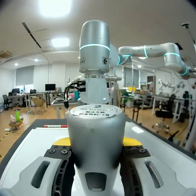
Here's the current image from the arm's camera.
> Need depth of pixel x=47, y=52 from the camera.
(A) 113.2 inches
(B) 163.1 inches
A
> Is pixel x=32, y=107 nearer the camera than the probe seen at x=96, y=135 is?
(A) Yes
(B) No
B
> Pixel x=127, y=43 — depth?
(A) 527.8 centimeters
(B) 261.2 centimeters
B
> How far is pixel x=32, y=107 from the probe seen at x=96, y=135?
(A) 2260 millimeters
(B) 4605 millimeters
B
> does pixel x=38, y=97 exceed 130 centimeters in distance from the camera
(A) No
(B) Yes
B
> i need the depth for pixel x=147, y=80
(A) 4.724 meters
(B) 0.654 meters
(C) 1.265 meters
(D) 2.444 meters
A
